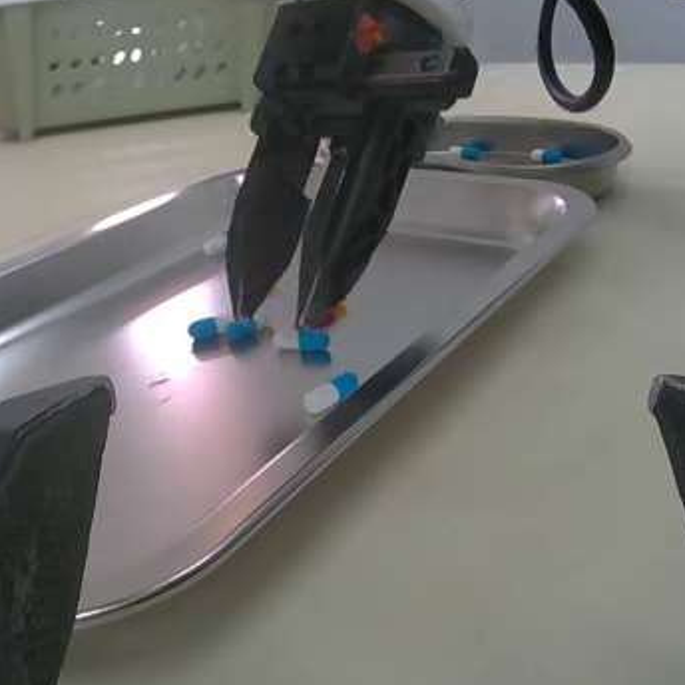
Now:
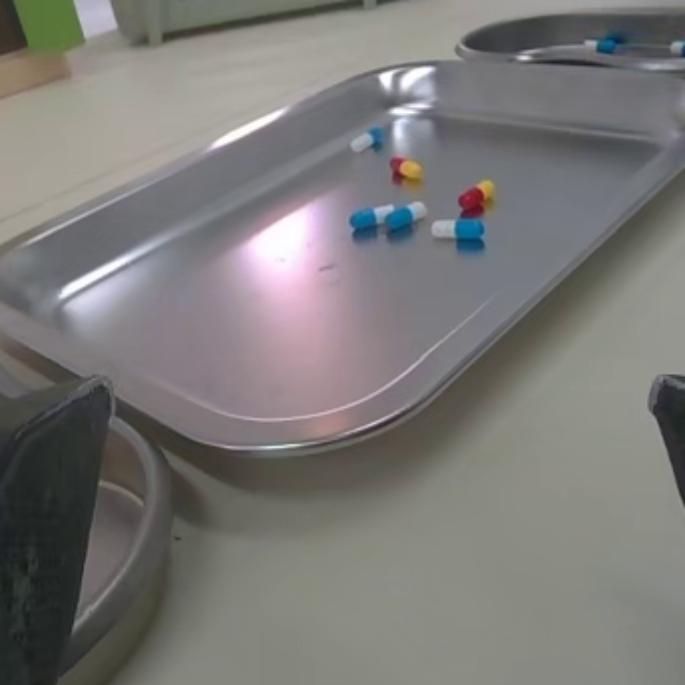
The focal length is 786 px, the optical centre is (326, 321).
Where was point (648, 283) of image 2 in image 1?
[498, 400]
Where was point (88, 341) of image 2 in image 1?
out of view
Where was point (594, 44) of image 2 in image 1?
[459, 151]
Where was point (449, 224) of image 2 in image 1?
[292, 334]
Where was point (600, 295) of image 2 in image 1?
[447, 414]
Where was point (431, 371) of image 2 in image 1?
[236, 515]
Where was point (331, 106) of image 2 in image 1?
[188, 207]
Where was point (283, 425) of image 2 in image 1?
hidden
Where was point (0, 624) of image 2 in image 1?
on the gripper
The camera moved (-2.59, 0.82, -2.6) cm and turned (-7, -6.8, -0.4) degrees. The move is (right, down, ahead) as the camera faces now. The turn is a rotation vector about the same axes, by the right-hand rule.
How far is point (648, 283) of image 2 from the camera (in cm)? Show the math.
In image 1: (498, 400)
Lens distortion: small
Corrected for the turn = (498, 400) rotated by (7, 6.8, 0.4) degrees = (598, 306)
Shift in x = 598 − 648 = -50 px
Pixels from centre = 598 − 326 = 272 px
Depth = (focal length × move right − pixels from centre × move ahead) / shift = (786 × (-2.59) − 272 × (-2.6)) / (-50) = (-2035.74 − (-707.2)) / (-50) = -1328.54 / (-50) = 26.6 cm
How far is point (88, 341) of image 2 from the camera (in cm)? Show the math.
In image 1: out of view, so can't triangulate
Depth by eye ≈ 28.2 cm
